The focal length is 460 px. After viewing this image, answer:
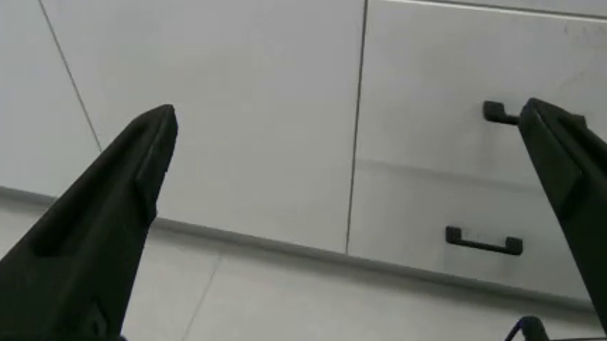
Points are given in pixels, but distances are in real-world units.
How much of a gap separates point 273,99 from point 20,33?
1.079 feet

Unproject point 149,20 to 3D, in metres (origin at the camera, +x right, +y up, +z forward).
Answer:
(-0.172, 0.169, 0.516)

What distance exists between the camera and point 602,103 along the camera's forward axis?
0.455 m

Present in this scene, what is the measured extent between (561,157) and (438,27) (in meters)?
0.367

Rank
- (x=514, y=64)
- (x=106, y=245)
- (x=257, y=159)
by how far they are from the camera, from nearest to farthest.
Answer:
(x=106, y=245)
(x=514, y=64)
(x=257, y=159)

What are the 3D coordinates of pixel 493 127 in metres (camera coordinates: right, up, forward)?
(0.210, 0.048, 0.502)

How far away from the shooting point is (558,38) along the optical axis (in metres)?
0.421

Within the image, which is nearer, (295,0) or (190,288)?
(295,0)

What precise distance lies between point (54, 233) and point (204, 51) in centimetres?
46.8

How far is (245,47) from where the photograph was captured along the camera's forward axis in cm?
50.9

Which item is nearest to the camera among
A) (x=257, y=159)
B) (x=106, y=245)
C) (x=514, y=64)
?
(x=106, y=245)

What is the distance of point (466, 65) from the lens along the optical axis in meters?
0.460

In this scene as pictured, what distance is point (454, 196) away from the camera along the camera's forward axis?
0.589 meters

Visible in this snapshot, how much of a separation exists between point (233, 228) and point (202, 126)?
19.9 cm

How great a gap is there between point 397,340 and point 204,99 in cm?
48.0

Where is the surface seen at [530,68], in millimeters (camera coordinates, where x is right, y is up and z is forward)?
(225, 101, 447)

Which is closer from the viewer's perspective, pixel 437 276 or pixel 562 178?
pixel 562 178

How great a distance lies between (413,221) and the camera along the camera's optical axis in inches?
25.10

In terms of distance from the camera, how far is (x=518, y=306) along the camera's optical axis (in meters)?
0.766

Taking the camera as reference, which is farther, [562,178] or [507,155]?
[507,155]

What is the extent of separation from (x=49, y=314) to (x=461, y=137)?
503 mm

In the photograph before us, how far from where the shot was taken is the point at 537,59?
0.440m

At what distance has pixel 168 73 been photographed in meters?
0.561
